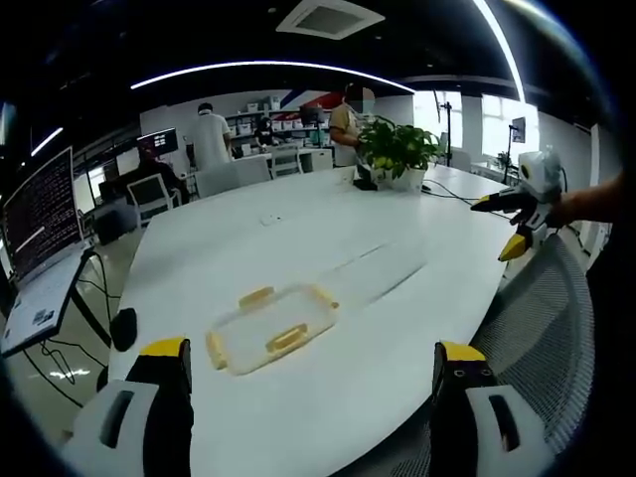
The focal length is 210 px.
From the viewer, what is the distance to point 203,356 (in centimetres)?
24.1

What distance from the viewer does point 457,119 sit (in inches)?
144.36

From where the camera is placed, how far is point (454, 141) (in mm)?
3983

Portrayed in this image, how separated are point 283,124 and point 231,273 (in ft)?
18.631

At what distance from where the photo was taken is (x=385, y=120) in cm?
81.3

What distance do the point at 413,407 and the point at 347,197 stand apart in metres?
0.740

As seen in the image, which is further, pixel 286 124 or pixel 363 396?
pixel 286 124

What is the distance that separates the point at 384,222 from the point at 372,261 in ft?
0.692

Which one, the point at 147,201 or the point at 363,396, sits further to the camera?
the point at 147,201

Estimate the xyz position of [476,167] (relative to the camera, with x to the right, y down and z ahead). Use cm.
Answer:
(245.9, -118.6, 232.7)

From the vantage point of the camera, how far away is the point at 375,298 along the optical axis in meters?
0.331

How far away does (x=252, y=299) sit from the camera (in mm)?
311

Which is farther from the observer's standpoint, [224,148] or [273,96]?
[273,96]

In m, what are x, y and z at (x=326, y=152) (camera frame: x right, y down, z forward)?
(0.207, -1.625, 3.431)

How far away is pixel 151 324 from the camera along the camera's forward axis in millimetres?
282

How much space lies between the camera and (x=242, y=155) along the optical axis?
4.894 metres

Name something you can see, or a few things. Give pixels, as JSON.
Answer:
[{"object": "monitor", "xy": [42, 214]}]

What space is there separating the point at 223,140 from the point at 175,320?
2.649 meters
